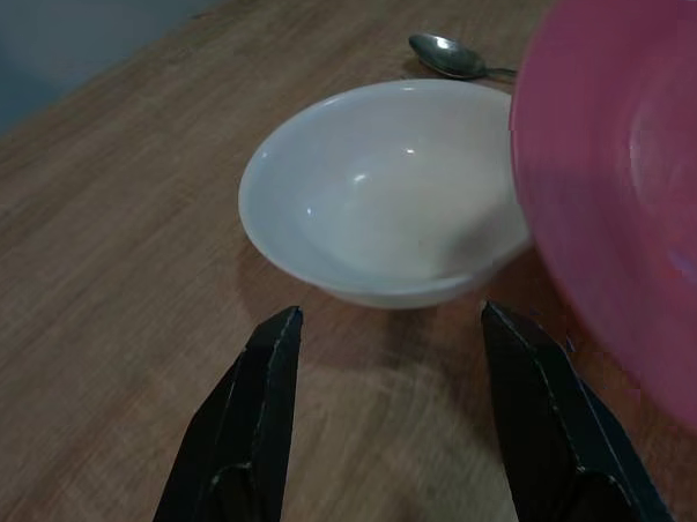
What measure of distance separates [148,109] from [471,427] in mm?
351

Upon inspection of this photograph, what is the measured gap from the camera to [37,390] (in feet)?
0.721

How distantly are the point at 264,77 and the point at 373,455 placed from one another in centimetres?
32.1

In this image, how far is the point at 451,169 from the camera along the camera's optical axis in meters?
0.257

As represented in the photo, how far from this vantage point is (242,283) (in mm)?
245

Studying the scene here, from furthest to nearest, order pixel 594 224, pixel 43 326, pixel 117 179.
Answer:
pixel 117 179 > pixel 43 326 > pixel 594 224

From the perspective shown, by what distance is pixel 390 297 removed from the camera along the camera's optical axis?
0.180 m

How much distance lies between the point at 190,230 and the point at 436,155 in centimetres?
15.0

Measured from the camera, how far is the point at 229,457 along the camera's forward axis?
6.6 cm

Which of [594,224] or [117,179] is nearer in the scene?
[594,224]

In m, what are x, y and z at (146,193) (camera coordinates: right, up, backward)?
(-0.134, 0.045, -0.311)

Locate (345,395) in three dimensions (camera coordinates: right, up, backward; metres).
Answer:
(-0.001, -0.055, -0.194)

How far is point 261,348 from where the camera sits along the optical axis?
8.7cm

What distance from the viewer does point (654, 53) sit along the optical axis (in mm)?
169

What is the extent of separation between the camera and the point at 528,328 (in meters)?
0.090

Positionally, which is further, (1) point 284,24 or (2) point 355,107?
(1) point 284,24

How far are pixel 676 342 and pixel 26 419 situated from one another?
0.254m

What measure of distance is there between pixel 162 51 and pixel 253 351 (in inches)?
18.11

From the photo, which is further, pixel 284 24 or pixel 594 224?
pixel 284 24

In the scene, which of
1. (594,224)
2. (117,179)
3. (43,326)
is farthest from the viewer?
(117,179)

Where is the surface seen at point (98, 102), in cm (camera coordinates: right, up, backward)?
(-21.8, 13.9, -40.7)

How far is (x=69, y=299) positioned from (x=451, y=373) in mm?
207

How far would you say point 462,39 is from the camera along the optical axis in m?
0.383
